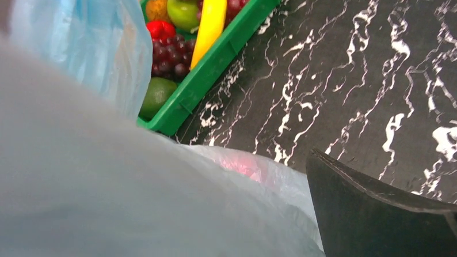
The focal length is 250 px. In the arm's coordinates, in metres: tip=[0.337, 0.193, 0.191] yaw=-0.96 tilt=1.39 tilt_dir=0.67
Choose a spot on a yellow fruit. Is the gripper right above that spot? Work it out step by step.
Yellow fruit: at (155, 8)
Spot straight below the gripper: (284, 206)
Gap right in the picture ≈ -0.195 m
Gap up in the picture ≈ 0.356 m
Picture right, in the arm's axes = (cos(yaw), sin(yaw)) = (cos(-0.96), sin(-0.96)) = (0.574, -0.819)
Picture up, in the arm's axes = (-sin(yaw), cos(yaw)) = (0.819, 0.574)
Move = gap right × picture right + gap up × picture up = -0.195 × (0.574, -0.819) + 0.356 × (0.819, 0.574) = (0.180, 0.364) m
Goal = tip + move = (0.337, 0.193) + (0.180, 0.364) = (0.517, 0.557) m
Distance to move = √(0.180² + 0.364²) = 0.406 m
Lined up (within 0.02 m)? 0.406 ≥ 0.02, so no
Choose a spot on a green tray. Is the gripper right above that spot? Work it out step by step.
Green tray: at (179, 106)
Spot straight below the gripper: (284, 206)
Gap right in the picture ≈ -0.134 m
Gap up in the picture ≈ 0.141 m
Picture right, in the arm's axes = (cos(yaw), sin(yaw)) = (cos(-0.96), sin(-0.96)) = (0.574, -0.819)
Picture up, in the arm's axes = (-sin(yaw), cos(yaw)) = (0.819, 0.574)
Move = gap right × picture right + gap up × picture up = -0.134 × (0.574, -0.819) + 0.141 × (0.819, 0.574) = (0.039, 0.191) m
Goal = tip + move = (0.337, 0.193) + (0.039, 0.191) = (0.376, 0.384) m
Distance to move = √(0.039² + 0.191²) = 0.195 m
Lined up (within 0.02 m)? 0.195 ≥ 0.02, so no
